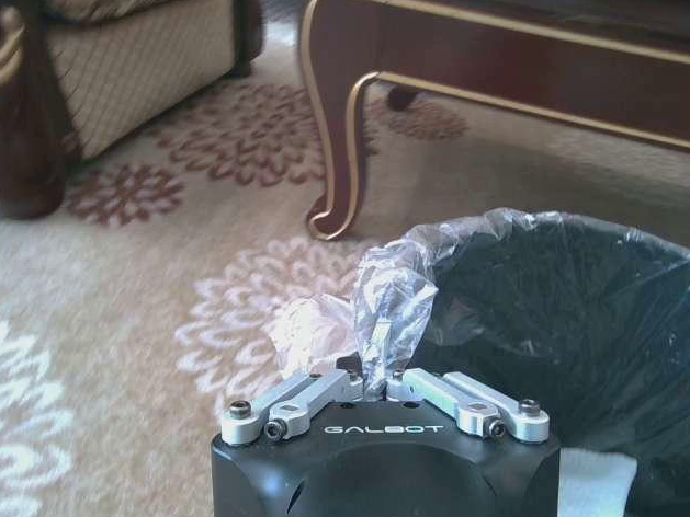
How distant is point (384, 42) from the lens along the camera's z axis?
552mm

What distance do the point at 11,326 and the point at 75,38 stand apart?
0.47 metres

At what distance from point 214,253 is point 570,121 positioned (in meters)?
0.57

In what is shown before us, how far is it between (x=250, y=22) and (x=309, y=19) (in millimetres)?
774

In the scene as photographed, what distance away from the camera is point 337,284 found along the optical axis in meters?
0.72

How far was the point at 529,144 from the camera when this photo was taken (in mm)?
1216

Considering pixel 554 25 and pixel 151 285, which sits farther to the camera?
pixel 151 285

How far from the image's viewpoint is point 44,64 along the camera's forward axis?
26.14 inches

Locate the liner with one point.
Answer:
[387, 305]

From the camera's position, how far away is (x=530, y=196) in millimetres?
999

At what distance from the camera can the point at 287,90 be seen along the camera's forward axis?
1.29 meters

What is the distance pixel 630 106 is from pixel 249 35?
105.0 cm

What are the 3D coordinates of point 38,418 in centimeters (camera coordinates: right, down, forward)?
(-35.2, 18.5, 49.1)

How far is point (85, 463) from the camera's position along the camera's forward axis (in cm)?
46.2

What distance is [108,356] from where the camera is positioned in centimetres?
56.5

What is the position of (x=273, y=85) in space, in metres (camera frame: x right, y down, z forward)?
(-0.215, -0.522, 1.311)

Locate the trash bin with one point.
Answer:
[566,313]

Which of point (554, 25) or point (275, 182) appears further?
point (275, 182)

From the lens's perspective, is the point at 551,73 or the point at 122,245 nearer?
the point at 551,73
